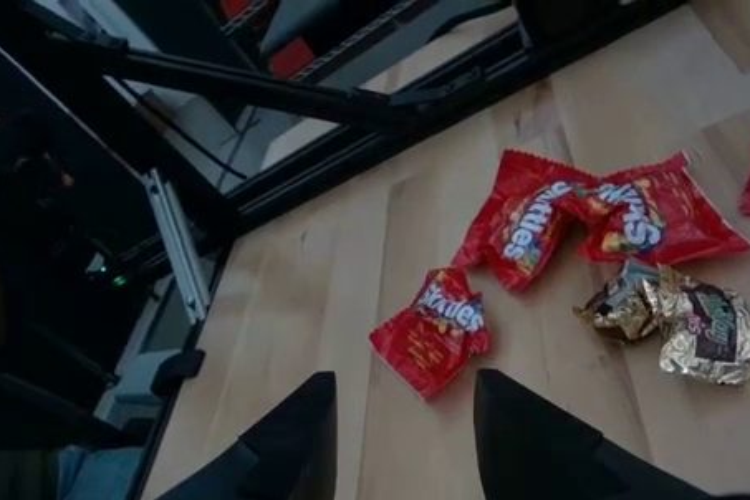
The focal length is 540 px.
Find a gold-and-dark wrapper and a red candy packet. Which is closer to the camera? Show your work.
Gold-and-dark wrapper: at (709, 353), depth ≈ 19.6 cm
Red candy packet: at (432, 336), depth ≈ 29.3 cm
Compare the depths: 19.6 < 29.3
Closer: gold-and-dark wrapper
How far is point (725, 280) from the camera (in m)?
0.227
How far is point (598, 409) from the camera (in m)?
0.227
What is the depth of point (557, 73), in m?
0.398
